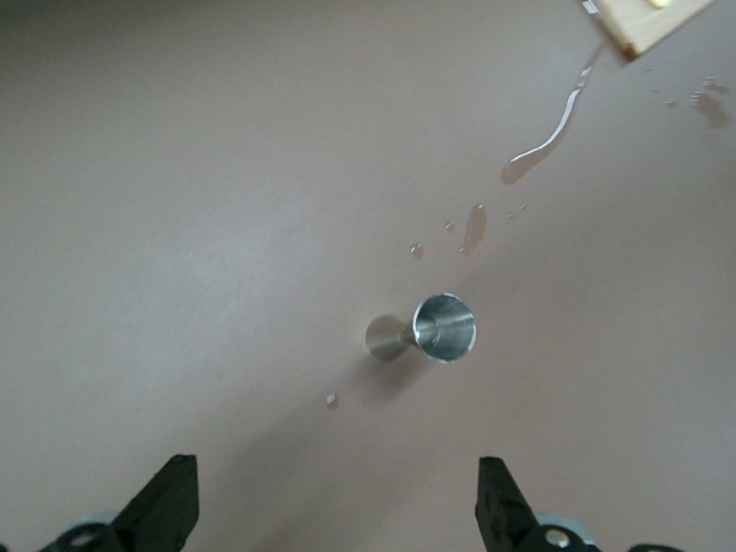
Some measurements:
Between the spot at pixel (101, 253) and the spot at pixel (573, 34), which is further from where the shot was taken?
spot at pixel (573, 34)
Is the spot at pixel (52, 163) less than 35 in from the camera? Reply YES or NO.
YES
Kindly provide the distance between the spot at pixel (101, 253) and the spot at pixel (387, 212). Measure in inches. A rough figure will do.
10
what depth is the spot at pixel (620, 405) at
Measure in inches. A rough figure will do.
20
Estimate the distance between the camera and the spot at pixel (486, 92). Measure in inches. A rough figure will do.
20
